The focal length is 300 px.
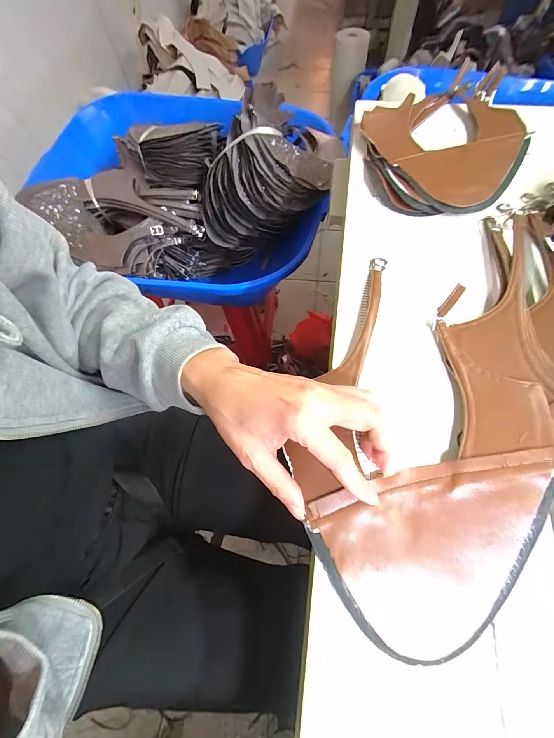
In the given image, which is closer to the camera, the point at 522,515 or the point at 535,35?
the point at 522,515

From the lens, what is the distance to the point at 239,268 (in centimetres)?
68.8

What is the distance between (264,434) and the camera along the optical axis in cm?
20.0

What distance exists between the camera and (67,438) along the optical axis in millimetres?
255

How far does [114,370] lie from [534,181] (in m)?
0.460

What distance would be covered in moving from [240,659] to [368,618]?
0.160 m

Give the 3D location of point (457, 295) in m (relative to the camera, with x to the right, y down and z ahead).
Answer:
(0.142, -0.058, 0.239)

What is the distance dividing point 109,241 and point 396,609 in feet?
2.053

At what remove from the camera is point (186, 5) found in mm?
1609

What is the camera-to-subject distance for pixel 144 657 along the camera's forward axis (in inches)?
10.49

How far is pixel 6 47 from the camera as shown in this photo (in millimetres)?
814

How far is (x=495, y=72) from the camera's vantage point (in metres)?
0.359

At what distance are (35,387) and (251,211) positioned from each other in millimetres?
438

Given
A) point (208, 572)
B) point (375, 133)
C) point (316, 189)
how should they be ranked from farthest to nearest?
1. point (316, 189)
2. point (375, 133)
3. point (208, 572)

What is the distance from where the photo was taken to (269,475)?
20.6 centimetres

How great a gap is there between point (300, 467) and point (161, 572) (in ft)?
0.701

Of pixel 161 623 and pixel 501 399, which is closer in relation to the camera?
pixel 501 399

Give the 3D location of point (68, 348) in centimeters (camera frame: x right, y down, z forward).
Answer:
(-18.0, -1.8, 26.1)

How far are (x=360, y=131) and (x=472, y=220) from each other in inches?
6.80

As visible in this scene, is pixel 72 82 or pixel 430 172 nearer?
pixel 430 172

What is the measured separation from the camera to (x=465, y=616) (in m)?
0.181

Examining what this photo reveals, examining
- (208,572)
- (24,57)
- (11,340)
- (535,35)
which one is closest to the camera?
(11,340)

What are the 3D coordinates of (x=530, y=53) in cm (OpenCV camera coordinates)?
(103.1, -128.6, 124.5)
